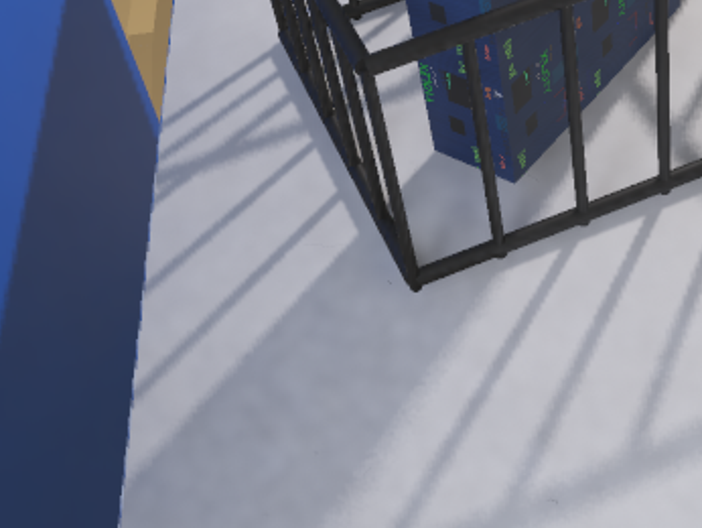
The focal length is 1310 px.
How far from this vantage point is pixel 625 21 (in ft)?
2.53

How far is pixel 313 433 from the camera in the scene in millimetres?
652

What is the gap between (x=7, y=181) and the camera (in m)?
1.05

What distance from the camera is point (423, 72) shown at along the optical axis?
72.9 cm
